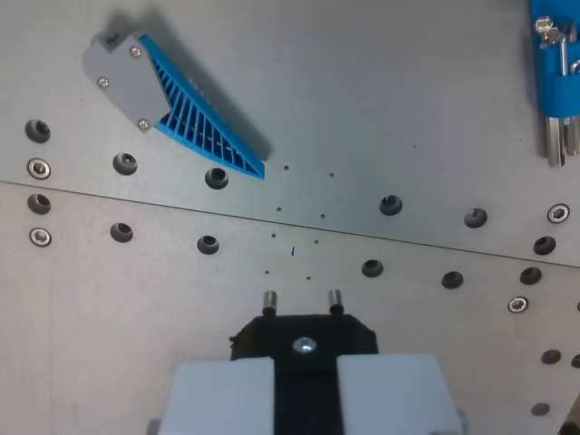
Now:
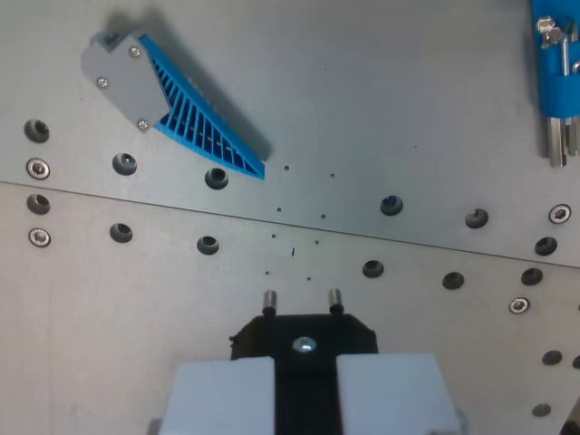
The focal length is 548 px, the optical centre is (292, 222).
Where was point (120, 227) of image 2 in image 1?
[120, 226]
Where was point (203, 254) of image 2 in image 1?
[203, 253]
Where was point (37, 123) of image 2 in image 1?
[38, 123]
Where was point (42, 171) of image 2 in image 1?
[42, 171]
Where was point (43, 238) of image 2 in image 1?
[43, 238]
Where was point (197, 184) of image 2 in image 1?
[197, 184]
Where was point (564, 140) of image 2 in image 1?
[562, 139]
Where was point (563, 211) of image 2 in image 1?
[561, 211]
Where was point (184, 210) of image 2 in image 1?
[184, 210]
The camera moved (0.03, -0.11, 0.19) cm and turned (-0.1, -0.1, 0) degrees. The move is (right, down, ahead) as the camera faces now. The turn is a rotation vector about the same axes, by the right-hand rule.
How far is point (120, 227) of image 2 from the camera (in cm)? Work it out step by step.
Same point in image 1: (120, 226)
Lens distortion: small
Without the rotation = (120, 226) rotated by (0.1, 0.1, 0) degrees = (121, 225)
Shift in y = 225 - 227 = -2 px, too small to triangulate
Depth by eye ~ 44.9 cm
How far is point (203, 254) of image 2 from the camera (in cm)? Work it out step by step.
Same point in image 1: (203, 253)
Lens distortion: small
Without the rotation = (203, 253) rotated by (0.1, 0.1, 0) degrees = (204, 252)
Shift in y = 252 - 254 = -2 px, too small to triangulate
Depth by eye ~ 46.2 cm
